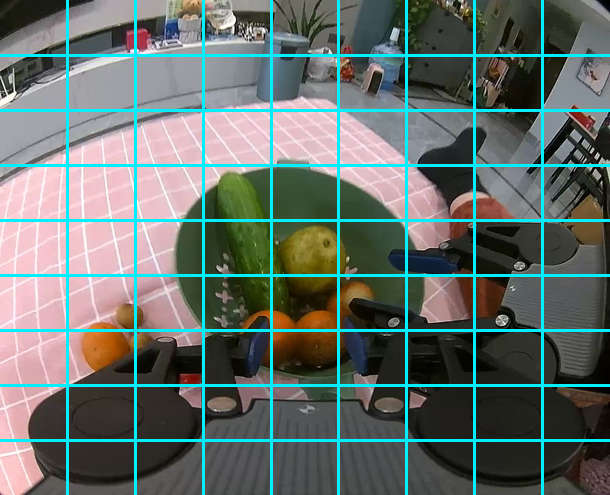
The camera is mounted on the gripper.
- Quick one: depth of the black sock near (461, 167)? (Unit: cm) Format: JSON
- {"answer_cm": 40.8}
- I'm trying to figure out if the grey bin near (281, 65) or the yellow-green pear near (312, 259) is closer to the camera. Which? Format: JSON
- {"answer": "yellow-green pear"}
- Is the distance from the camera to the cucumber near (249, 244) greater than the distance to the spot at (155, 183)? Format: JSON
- {"answer": false}
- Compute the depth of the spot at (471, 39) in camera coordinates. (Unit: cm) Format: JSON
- {"answer_cm": 200.2}
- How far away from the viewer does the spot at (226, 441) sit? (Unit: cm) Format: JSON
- {"answer_cm": 4.7}
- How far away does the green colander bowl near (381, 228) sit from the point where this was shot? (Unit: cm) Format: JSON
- {"answer_cm": 26.4}
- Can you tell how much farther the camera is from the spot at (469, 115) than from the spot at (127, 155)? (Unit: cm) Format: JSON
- {"answer_cm": 202.3}
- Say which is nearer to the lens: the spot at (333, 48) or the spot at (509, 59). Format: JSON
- {"answer": "spot at (333, 48)"}
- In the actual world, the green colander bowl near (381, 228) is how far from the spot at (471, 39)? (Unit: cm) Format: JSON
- {"answer_cm": 336.4}
